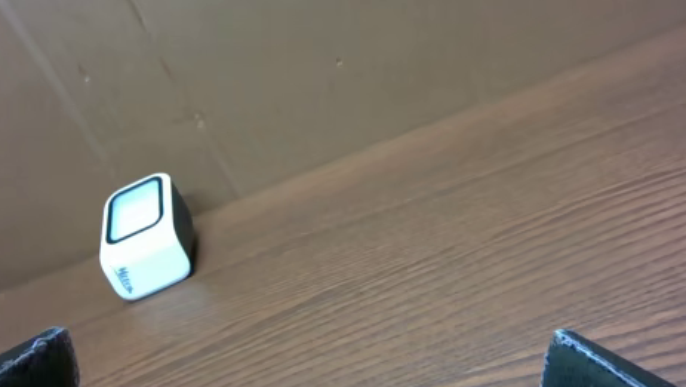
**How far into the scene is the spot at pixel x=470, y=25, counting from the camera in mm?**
579 millimeters

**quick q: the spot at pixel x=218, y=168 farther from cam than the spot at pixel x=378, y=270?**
yes

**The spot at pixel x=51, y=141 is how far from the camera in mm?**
607 millimeters

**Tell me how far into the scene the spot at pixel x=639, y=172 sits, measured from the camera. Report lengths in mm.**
399 millimeters

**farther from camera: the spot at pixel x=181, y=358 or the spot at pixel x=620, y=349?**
the spot at pixel x=181, y=358

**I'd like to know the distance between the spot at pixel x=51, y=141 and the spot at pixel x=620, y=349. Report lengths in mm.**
650 millimeters

